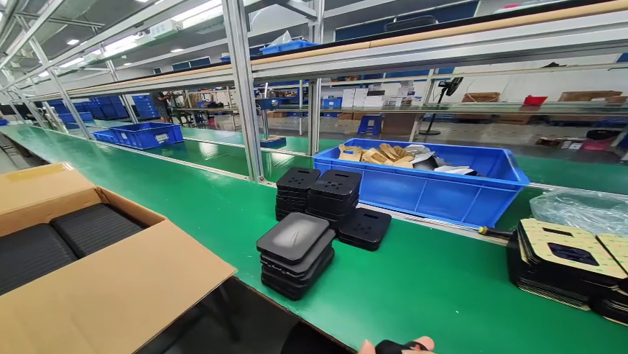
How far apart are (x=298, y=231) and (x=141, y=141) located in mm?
1630

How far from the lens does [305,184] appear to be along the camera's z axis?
0.550 meters

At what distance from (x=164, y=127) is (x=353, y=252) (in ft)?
5.441

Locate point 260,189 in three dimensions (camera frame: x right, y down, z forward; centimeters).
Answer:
(-19.7, 6.2, 78.4)

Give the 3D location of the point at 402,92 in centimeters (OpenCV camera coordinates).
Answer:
(129.5, -171.5, 385.2)

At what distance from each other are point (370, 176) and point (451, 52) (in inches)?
18.44

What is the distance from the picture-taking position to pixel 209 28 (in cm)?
91.8

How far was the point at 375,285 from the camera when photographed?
16.67 inches

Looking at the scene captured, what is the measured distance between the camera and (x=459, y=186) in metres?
0.588

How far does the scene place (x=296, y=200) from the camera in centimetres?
54.8

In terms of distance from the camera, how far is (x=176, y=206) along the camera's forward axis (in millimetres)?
703

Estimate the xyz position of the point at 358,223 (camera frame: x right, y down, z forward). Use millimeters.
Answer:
(97, 144, 547)

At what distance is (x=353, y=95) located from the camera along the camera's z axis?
414.6 cm

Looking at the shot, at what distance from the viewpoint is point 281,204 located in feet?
1.849

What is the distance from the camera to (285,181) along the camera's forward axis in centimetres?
55.6
